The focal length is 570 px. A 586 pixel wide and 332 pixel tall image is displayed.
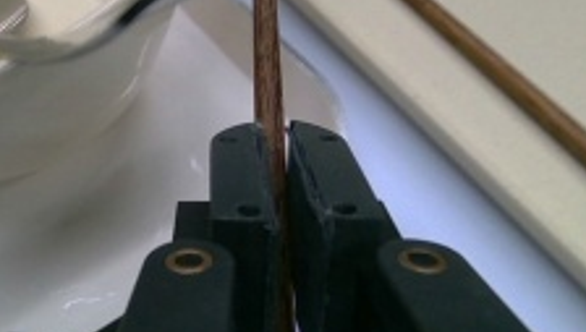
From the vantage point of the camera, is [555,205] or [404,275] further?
[555,205]

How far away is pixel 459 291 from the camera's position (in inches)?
2.65

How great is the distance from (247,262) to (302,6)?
0.441 feet

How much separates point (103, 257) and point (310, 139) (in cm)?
7.4

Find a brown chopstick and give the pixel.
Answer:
(262,22)

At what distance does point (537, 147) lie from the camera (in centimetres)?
17.7

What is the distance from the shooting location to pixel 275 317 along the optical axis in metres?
0.08

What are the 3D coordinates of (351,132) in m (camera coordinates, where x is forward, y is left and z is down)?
(0.176, -0.017, -0.010)

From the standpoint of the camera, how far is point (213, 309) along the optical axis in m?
0.06

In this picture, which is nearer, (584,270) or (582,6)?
(584,270)

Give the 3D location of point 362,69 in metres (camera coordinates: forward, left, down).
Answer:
(0.187, -0.022, -0.031)

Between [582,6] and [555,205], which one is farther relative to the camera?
[582,6]

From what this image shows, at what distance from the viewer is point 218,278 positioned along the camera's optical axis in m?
0.07

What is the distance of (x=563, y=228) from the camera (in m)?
0.16

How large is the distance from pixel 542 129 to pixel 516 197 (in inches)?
1.22

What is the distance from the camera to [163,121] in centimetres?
16.8

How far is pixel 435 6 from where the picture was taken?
7.69 inches

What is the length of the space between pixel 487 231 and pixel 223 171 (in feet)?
0.33
